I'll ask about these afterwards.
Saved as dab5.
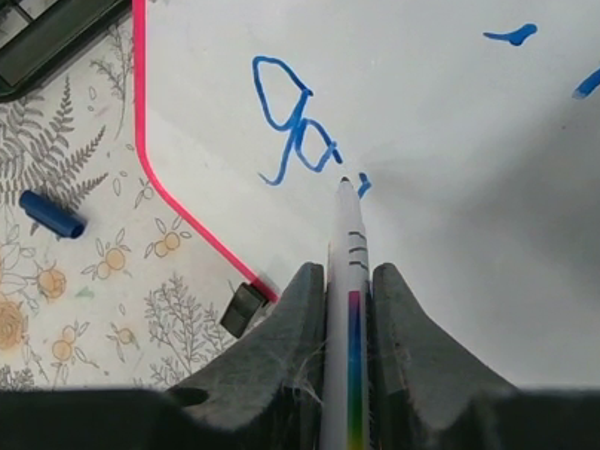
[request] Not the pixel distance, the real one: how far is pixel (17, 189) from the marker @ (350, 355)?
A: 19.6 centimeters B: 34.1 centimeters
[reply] B
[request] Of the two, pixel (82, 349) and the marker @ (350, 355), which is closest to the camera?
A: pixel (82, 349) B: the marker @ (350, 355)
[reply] B
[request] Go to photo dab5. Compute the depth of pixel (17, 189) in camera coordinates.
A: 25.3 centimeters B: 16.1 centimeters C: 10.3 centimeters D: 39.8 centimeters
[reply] D
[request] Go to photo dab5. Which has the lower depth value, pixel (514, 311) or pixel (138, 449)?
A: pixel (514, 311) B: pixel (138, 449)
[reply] B
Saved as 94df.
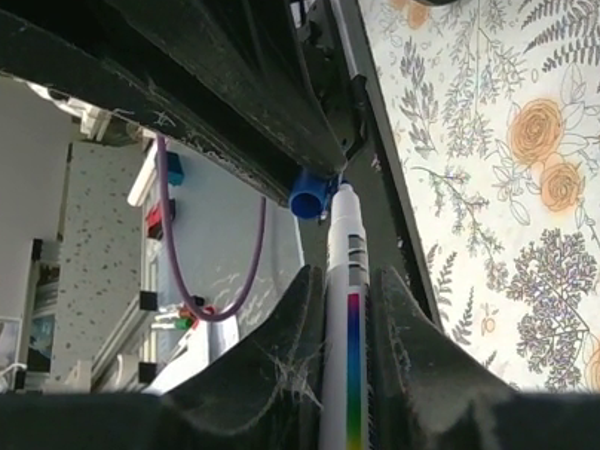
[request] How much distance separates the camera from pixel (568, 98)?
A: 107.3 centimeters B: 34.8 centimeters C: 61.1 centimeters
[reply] B
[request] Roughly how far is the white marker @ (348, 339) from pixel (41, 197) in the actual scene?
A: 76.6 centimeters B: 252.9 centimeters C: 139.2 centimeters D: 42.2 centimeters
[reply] B
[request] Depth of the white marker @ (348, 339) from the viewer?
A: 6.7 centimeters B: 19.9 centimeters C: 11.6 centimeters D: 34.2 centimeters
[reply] C
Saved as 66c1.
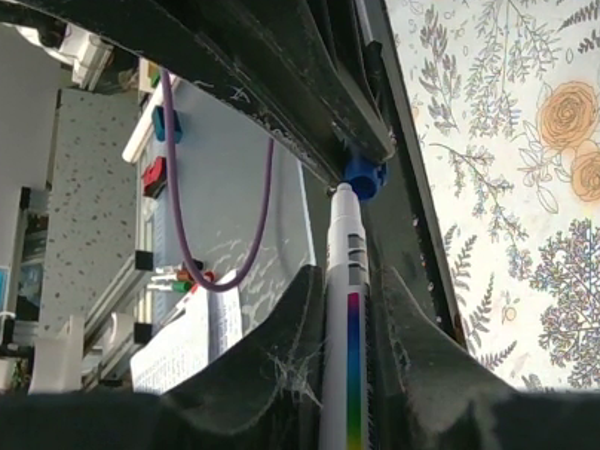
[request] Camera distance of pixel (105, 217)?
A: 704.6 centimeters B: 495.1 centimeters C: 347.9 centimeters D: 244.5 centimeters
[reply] D
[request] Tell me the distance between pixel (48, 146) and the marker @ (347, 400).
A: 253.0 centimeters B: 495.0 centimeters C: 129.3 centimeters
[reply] A
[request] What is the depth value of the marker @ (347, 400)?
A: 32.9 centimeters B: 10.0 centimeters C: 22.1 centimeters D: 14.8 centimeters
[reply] B
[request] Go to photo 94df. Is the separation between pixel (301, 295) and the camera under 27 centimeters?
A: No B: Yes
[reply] B
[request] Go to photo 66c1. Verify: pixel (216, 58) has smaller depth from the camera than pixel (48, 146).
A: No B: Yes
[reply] B
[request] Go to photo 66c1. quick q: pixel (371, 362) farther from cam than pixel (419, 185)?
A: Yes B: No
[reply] B
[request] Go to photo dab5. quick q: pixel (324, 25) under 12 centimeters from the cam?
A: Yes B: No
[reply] B
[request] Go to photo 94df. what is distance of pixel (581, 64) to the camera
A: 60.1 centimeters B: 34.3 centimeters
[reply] B
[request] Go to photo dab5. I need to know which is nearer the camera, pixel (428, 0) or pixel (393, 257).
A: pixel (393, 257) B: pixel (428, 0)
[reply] B
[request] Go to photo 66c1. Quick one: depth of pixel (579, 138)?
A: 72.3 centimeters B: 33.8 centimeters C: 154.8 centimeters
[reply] B
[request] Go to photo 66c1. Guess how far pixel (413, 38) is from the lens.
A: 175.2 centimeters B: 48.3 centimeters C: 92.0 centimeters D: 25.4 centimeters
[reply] B
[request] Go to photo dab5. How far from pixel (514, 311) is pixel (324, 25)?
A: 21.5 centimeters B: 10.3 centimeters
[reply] B
